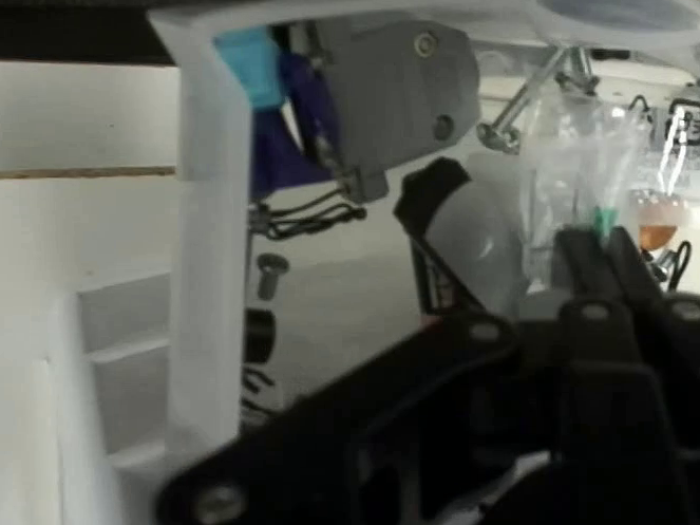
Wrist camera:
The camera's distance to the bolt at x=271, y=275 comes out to 0.174 meters.
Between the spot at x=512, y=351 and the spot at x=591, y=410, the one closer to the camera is the spot at x=591, y=410.
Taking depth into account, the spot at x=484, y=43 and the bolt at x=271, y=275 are 0.068 meters apart.
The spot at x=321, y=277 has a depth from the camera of 0.177 meters.
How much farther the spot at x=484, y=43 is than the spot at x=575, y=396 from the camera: 0.071 meters.
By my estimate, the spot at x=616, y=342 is 0.114 meters from the camera.
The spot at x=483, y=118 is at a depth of 0.170 meters.
